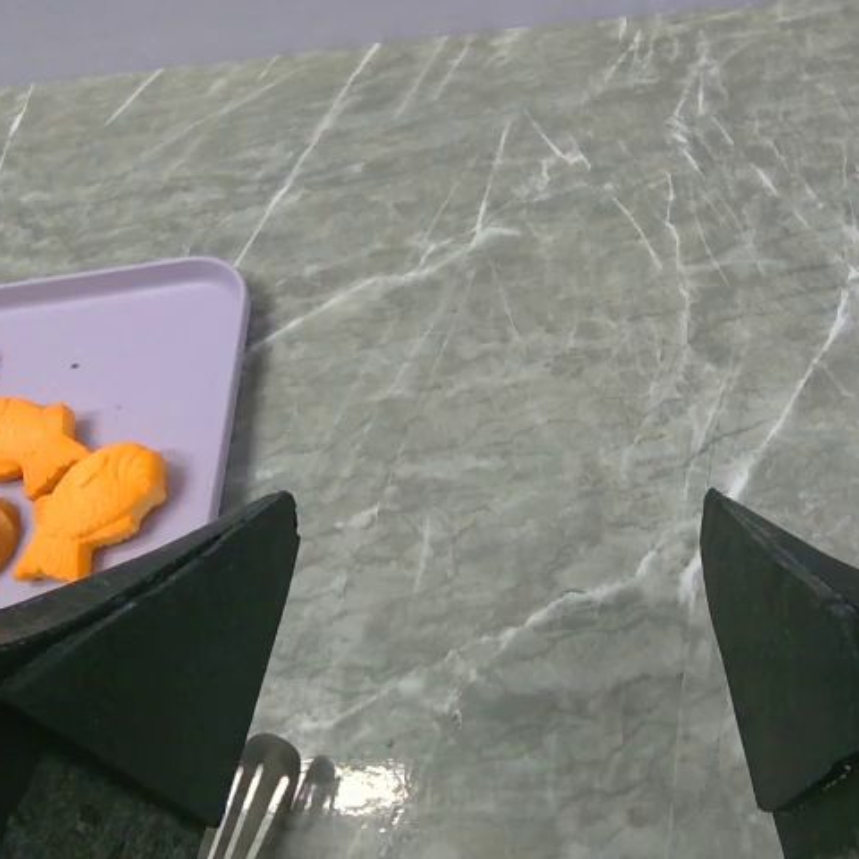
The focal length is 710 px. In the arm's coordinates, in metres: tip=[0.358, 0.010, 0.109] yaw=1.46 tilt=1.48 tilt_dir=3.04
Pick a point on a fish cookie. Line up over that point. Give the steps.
Fish cookie: at (97, 509)
Spot straight below the gripper: (539, 657)
Error right in the image ≈ -0.163 m
Error up in the image ≈ 0.052 m
Image right, in the arm's axes = (cos(yaw), sin(yaw)) = (cos(1.46), sin(1.46)) = (0.111, 0.994)
Image up, in the arm's axes = (-sin(yaw), cos(yaw)) = (-0.994, 0.111)
Move = error right · image right + error up · image up = -0.163 · (0.111, 0.994) + 0.052 · (-0.994, 0.111) = (-0.070, -0.156) m
Target = tip + move = (0.358, 0.010) + (-0.070, -0.156) = (0.288, -0.146) m
Distance to move = √((-0.070)² + (-0.156)²) = 0.171 m
Lined up before the move (within 0.02 m)? 0.171 ≥ 0.02, so no
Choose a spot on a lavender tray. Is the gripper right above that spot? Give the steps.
Lavender tray: at (136, 344)
Spot straight below the gripper: (539, 657)
Error right in the image ≈ -0.185 m
Error up in the image ≈ 0.145 m
Image right, in the arm's axes = (cos(yaw), sin(yaw)) = (cos(1.46), sin(1.46)) = (0.111, 0.994)
Image up, in the arm's axes = (-sin(yaw), cos(yaw)) = (-0.994, 0.111)
Move = error right · image right + error up · image up = -0.185 · (0.111, 0.994) + 0.145 · (-0.994, 0.111) = (-0.165, -0.168) m
Target = tip + move = (0.358, 0.010) + (-0.165, -0.168) = (0.193, -0.158) m
Distance to move = √((-0.165)² + (-0.168)²) = 0.235 m
Lined up (within 0.02 m)? 0.235 ≥ 0.02, so no
